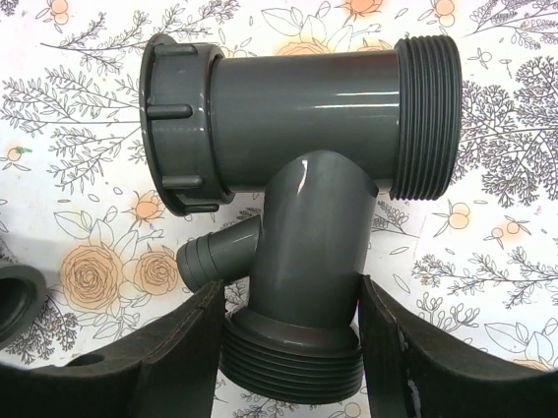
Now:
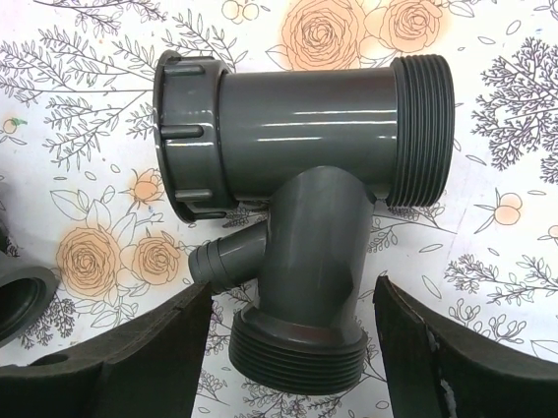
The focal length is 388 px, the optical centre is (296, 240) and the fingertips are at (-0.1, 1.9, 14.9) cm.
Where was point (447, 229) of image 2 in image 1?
[411, 234]
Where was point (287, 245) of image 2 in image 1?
[282, 237]
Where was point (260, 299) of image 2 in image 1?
[250, 299]
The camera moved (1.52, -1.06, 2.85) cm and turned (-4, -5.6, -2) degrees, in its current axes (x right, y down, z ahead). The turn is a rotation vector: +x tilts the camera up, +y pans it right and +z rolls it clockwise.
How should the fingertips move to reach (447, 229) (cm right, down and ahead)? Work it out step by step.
In image 1: (411, 234)
Lens distortion: small
With the camera's turn undone = (411, 234) rotated by (4, 5.6, 2) degrees = (455, 211)
Parallax in y = 211 − 229 = -18 px
Pixels from centre = 211 − 240 = -29 px
Depth = (focal length × move down − pixels from centre × move ahead) ÷ parallax = (388 × (-1.06) − (-29) × 2.85) ÷ (-18) = (-411.28 − (-82.65)) ÷ (-18) = -328.63 ÷ (-18) = 18.3 cm
Right of the camera = (x − centre x) × depth ÷ focal length = (447 − 296) × 18.3 ÷ 388 = 7.1 cm
Down from the camera = (y − centre y) × depth ÷ focal length = (229 − 240) × 18.3 ÷ 388 = -0.5 cm
Offset = (right, down, depth) − fingertips = (7.1, -0.5, 18.3) − (-0.1, 1.9, 14.9) = (7.2, -2.4, 3.4) cm
Between the fingers? no
